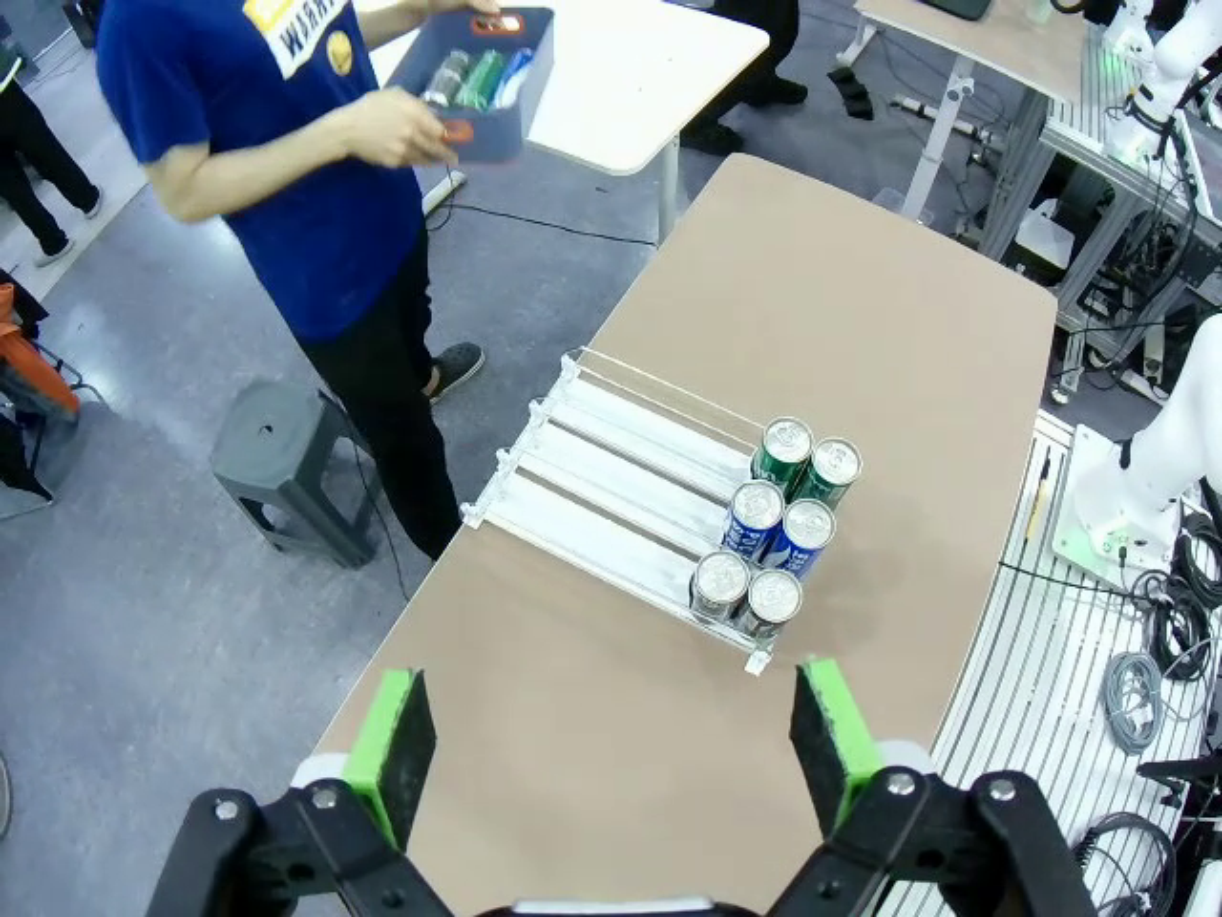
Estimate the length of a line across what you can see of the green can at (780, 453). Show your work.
Actual span ≈ 5.0 cm
Edges: (760, 445), (806, 464)
Span in the image = √((806 - 760)² + (464 - 445)²) = 50 px
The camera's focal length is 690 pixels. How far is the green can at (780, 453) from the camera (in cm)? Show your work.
Depth = focal length · actual span / span in the image = 690 · 5.0 / 50 = 69.0 cm
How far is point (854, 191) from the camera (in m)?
2.28
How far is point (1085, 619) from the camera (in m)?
0.84
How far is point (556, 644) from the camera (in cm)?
73.2
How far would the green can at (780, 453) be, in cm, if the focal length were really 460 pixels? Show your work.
Depth = focal length · actual span / span in the image = 460 · 5.0 / 50 = 46.0 cm
